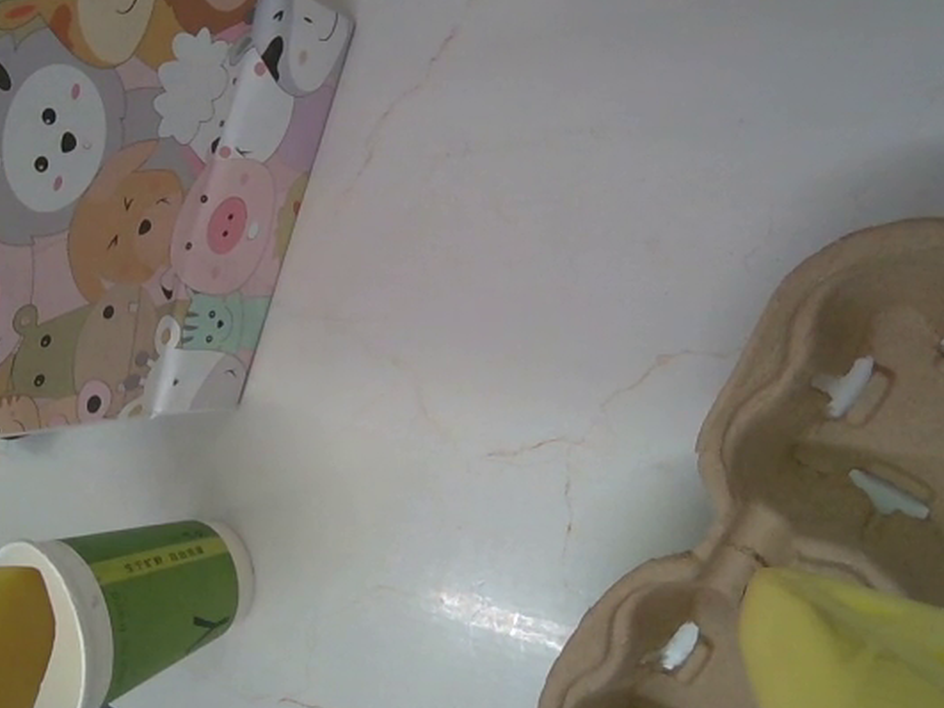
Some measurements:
Ignoring sideways offset, the brown pulp cup carrier is ahead of the fingertips along the gripper's pointing direction by 0.119 m.
The Euclidean distance from the gripper fingertips to the lidless green cup is 0.265 m.
Laterally, the brown pulp cup carrier lies away from the gripper tips by 0.139 m right.
